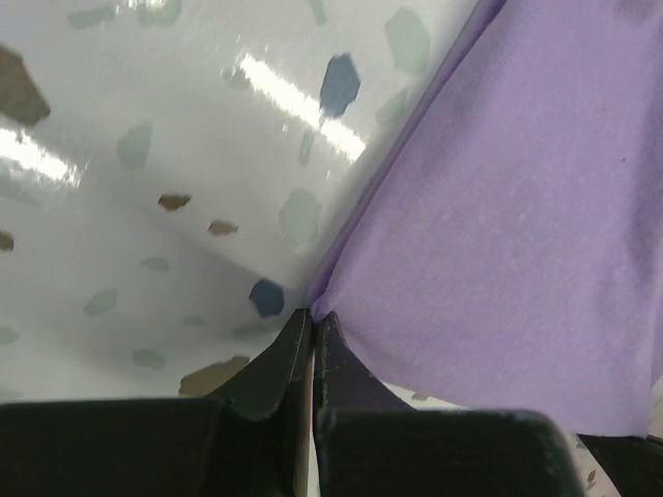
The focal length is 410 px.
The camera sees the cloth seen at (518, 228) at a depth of 16 cm.
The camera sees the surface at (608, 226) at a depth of 18 cm.
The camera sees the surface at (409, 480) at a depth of 3 cm.
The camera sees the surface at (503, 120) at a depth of 14 cm.
